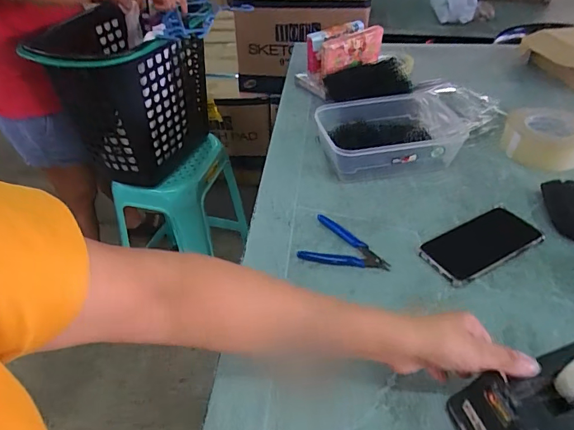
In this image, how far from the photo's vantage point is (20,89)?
3.578 ft

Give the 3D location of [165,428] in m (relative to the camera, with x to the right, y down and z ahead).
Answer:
(-0.371, 0.652, 1.273)

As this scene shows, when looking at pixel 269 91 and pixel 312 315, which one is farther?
pixel 269 91

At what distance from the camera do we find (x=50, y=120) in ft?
3.647

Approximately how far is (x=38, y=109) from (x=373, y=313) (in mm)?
1115

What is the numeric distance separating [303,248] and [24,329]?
0.436m

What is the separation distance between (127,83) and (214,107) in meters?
0.919

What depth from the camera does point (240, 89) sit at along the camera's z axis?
74.62 inches

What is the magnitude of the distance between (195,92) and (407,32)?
37.28 inches

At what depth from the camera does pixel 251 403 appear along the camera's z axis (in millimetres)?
441

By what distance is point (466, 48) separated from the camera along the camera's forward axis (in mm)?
1181

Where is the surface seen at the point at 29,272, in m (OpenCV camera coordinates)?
(-0.137, 0.031, 0.217)

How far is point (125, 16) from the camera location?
46.02 inches

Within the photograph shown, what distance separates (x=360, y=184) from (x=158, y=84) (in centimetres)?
59.9

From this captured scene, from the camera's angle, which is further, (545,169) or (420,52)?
(420,52)

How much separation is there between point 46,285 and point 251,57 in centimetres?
167.0

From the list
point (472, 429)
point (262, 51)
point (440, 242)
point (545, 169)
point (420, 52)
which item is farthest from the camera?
point (262, 51)

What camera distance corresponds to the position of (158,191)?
3.882 ft

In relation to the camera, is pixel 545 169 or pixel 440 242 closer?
pixel 440 242

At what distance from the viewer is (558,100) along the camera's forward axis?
3.162 feet

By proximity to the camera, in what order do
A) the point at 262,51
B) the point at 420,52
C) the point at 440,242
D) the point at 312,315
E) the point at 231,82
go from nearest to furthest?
the point at 312,315 → the point at 440,242 → the point at 420,52 → the point at 262,51 → the point at 231,82

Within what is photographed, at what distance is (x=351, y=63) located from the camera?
0.983 meters

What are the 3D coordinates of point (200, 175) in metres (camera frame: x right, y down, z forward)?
(-0.259, -0.118, 1.256)
